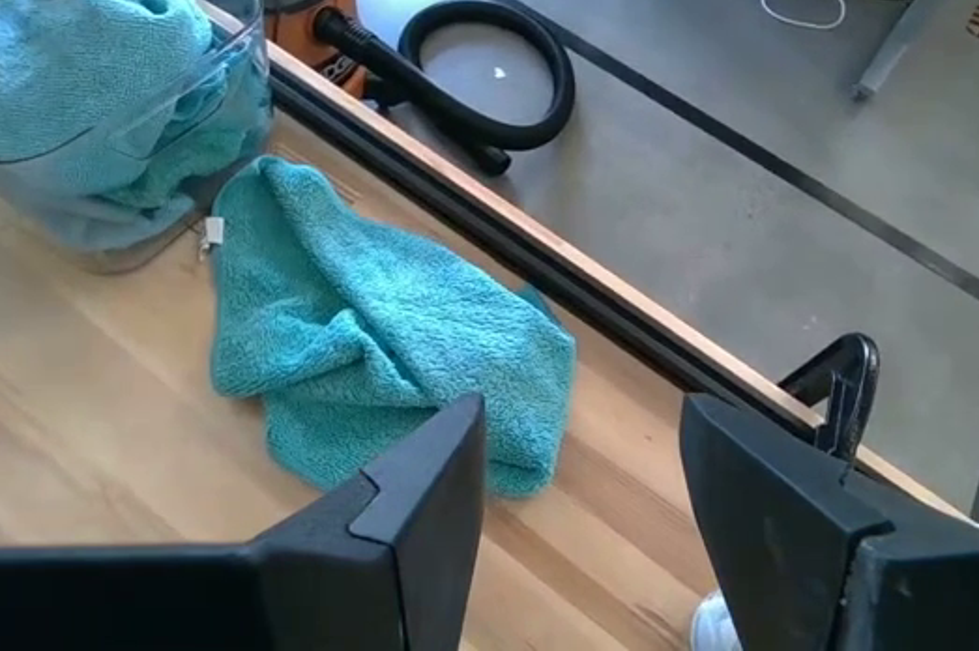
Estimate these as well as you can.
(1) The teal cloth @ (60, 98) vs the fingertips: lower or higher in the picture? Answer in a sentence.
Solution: In the picture, the teal cloth @ (60, 98) appears higher than the fingertips.
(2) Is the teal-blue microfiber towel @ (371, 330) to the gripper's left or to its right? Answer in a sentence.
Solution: To reach the teal-blue microfiber towel @ (371, 330), the hand has to go left.
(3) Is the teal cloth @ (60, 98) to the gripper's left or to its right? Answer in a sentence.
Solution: To reach the teal cloth @ (60, 98), the hand has to go left.
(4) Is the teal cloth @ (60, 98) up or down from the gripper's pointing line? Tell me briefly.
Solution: It's up.
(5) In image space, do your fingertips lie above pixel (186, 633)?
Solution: Yes.
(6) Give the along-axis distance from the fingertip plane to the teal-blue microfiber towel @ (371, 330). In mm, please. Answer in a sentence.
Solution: The gripper's remaining advance to be level with the teal-blue microfiber towel @ (371, 330) is 215 millimetres.
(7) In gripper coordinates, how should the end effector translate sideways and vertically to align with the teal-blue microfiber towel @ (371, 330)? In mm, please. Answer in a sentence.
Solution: The gripper should go 101 millimetres to the left and 70 millimetres down.
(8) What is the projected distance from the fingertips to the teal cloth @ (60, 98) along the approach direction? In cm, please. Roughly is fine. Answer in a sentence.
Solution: To be level with the teal cloth @ (60, 98), the gripper must still advance 21 centimetres.
